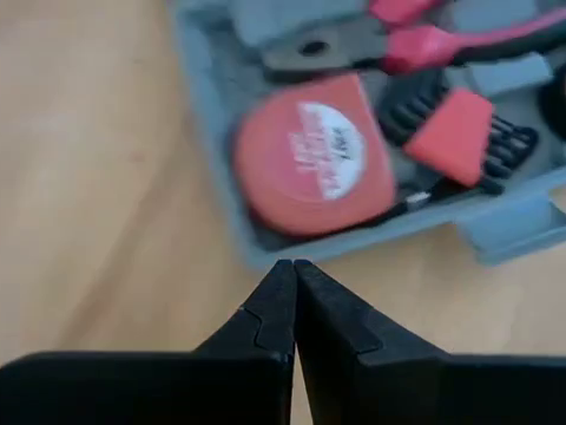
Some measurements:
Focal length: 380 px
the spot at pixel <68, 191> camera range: 16 cm
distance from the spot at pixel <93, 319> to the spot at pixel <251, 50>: 14 cm
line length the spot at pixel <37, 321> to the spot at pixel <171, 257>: 6 cm
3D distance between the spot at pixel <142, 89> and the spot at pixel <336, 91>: 9 cm
